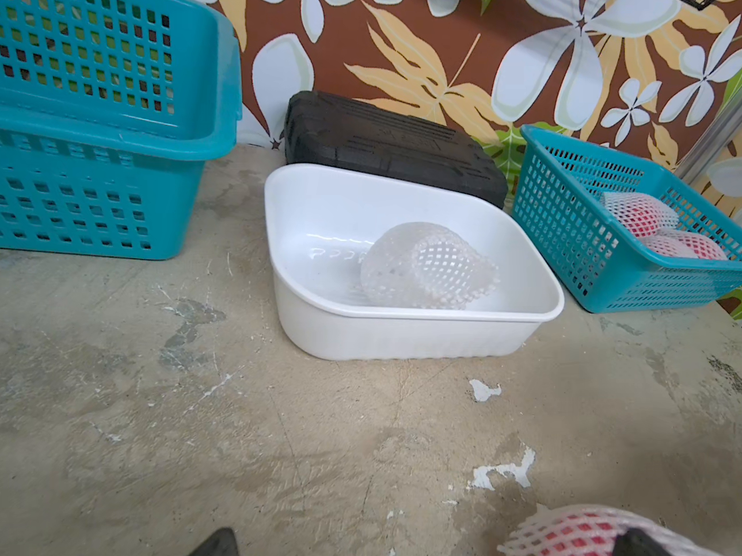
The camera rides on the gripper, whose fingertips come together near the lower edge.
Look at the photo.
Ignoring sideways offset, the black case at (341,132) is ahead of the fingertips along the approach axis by 35.9cm.
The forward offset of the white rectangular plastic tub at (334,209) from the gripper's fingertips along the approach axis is 29.8cm.
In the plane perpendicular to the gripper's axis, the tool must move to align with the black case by 8.5cm left and 8.1cm up.
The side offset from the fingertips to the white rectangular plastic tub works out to 8.6cm left.
